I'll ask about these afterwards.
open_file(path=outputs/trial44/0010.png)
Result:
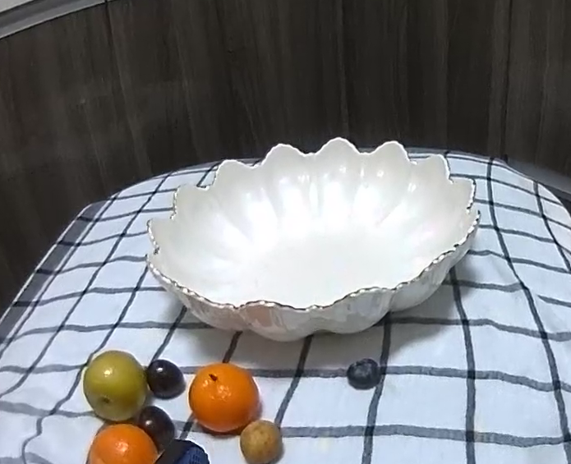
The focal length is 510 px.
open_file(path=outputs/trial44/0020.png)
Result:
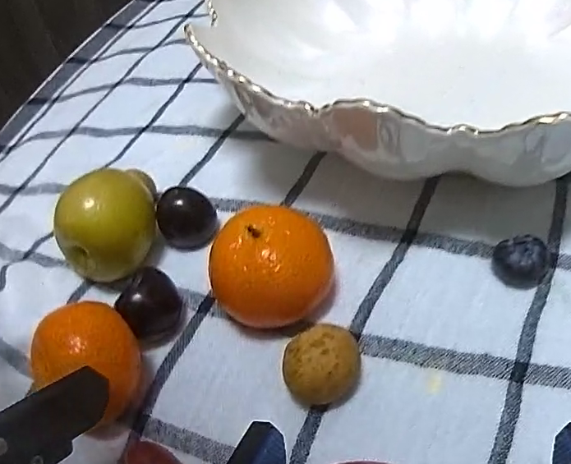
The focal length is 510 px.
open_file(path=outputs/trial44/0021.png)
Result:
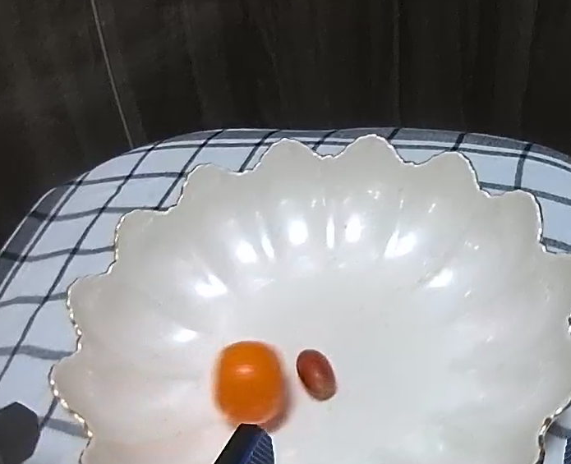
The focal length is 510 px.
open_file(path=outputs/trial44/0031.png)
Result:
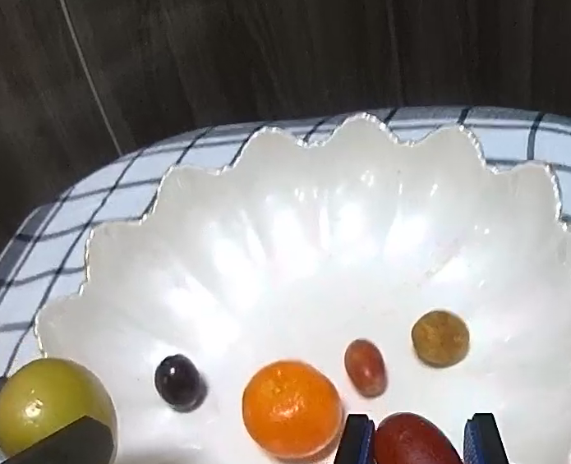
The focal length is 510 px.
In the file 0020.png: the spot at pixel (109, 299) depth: 216 mm
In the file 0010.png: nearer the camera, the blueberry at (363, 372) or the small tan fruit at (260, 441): The small tan fruit
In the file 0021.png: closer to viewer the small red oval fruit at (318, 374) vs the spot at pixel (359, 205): The small red oval fruit at (318, 374)
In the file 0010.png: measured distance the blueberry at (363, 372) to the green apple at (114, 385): 170 mm
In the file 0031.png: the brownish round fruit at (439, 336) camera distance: 224 mm
